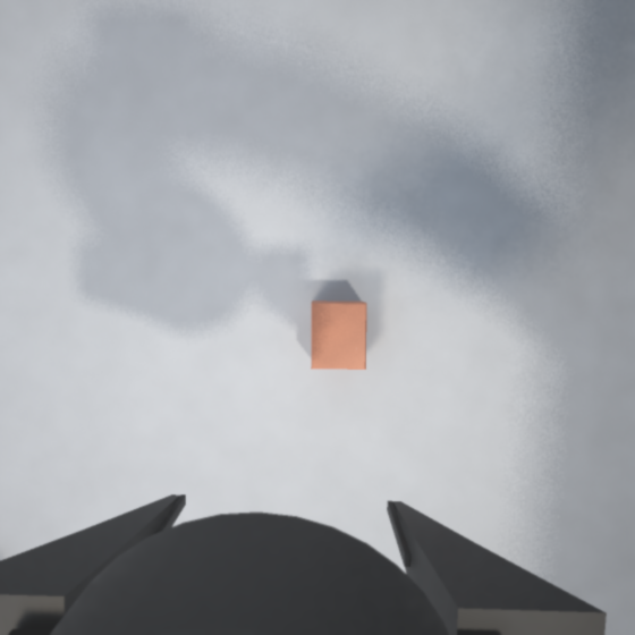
Compute the distance between the fingertips and the block at (338, 335).
Answer: 11.7 cm.
Does the robot need to move its hand up or down, as its camera sees things, to point at the point at (257, 184)?
Answer: Up.
Is the point at (0, 341) on the gripper's right or left side?
Answer: Left.
What direction, left or right, puts the gripper in line with the point at (272, 210)?
Answer: Left.
Where's the point at (257, 184) relative to the claw, left or right?
Answer: Left.
How much reach is still needed along the approach axis to get level with the point at (257, 184)?
Answer: 13.4 cm.
